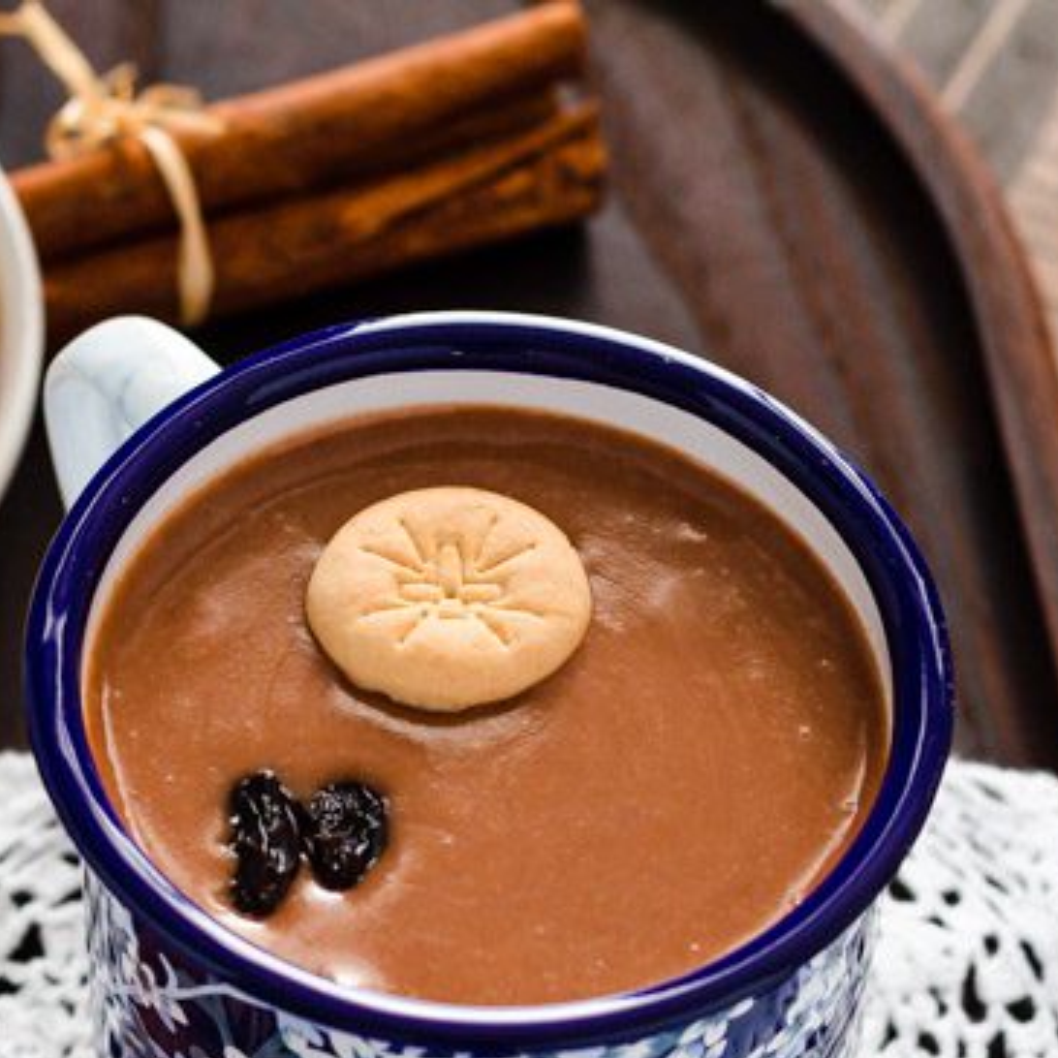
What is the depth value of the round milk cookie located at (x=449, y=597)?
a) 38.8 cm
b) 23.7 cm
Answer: a) 38.8 cm
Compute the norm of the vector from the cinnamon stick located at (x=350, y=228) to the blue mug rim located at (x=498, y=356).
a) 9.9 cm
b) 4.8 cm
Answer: a) 9.9 cm
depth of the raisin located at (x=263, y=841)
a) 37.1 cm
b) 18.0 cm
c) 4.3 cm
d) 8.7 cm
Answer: a) 37.1 cm
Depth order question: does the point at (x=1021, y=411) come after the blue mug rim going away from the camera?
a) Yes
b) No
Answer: a) Yes
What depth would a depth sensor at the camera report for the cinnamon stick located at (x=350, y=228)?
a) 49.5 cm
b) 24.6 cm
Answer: a) 49.5 cm
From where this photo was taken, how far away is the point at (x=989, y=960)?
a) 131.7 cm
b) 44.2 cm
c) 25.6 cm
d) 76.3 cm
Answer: b) 44.2 cm
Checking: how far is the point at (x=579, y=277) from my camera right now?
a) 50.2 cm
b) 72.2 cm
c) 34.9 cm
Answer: a) 50.2 cm
